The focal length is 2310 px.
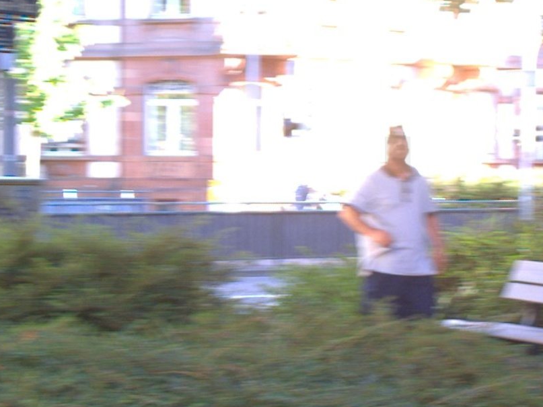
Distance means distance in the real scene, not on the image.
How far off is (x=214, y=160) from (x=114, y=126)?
3142 mm

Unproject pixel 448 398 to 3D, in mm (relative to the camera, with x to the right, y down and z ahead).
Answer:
(763, 837, 10034)

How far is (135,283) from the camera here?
13399 mm

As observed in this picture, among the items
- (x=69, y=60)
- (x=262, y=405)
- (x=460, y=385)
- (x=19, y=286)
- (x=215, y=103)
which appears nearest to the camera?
(x=262, y=405)

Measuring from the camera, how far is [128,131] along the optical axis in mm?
63744

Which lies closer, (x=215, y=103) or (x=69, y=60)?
(x=69, y=60)

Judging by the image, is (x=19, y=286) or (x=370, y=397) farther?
(x=19, y=286)

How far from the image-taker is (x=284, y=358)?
10.2 m

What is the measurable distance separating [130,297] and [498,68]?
55.4m

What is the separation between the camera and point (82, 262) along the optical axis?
13855 millimetres

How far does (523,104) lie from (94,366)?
2361 inches

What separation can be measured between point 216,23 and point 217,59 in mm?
984

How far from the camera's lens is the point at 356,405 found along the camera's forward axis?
374 inches

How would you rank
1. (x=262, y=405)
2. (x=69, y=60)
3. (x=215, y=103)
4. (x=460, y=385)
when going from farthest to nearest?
(x=215, y=103) > (x=69, y=60) > (x=460, y=385) > (x=262, y=405)

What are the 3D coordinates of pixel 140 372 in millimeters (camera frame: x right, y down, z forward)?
(-574, 735, 10093)

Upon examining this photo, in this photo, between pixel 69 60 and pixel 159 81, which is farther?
pixel 159 81

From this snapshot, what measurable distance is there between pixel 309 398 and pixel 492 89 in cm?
5937

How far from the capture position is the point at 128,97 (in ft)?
197

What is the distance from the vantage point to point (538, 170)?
6423 centimetres

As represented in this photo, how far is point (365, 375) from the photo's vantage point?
34.5 ft

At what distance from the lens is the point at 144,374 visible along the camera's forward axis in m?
9.95

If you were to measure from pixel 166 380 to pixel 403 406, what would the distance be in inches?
40.2

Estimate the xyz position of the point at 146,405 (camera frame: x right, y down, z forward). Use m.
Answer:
(-0.52, 0.83, 9.55)
